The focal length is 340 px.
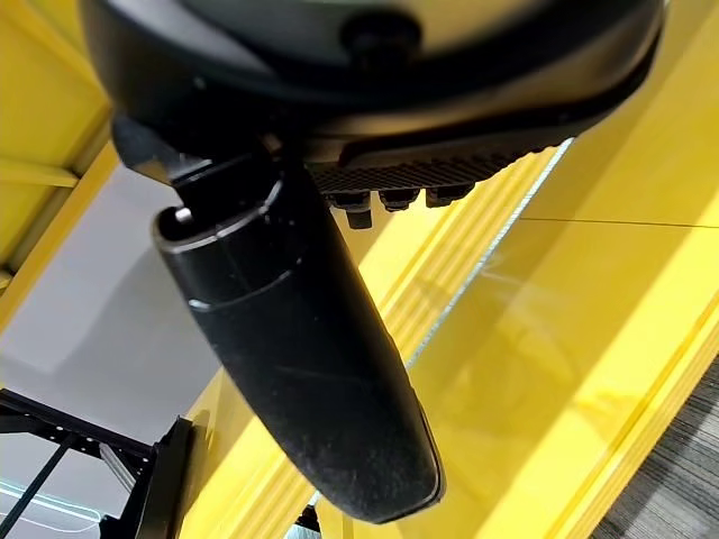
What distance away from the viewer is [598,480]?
0.41 meters

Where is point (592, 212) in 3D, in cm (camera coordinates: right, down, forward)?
(42.3, -11.9, 60.8)

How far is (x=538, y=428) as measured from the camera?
19.27 inches

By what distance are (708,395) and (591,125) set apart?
68.9cm

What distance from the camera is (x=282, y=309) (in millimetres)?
55

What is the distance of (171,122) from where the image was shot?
0.05 meters

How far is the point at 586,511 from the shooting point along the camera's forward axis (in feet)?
1.31

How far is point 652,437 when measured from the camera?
40.7cm

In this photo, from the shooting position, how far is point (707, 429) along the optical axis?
485 millimetres

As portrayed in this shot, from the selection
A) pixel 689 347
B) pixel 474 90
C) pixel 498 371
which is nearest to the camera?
pixel 474 90

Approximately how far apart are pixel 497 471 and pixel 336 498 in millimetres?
532

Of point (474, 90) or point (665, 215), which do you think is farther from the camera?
point (665, 215)

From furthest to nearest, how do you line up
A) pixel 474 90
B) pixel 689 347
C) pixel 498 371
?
1. pixel 498 371
2. pixel 689 347
3. pixel 474 90

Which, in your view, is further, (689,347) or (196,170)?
(689,347)

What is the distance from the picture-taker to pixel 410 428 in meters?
0.07

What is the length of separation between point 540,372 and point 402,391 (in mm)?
552

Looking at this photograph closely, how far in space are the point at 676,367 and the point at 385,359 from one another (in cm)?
52.6

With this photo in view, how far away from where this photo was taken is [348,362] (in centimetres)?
6.0

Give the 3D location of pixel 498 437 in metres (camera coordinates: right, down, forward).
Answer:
(0.219, 0.247, 0.525)

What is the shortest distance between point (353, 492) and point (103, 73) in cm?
8.9

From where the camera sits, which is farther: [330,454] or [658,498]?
[658,498]

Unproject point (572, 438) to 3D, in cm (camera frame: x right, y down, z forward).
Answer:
(28.8, 21.5, 45.2)

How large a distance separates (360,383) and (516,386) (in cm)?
56.7
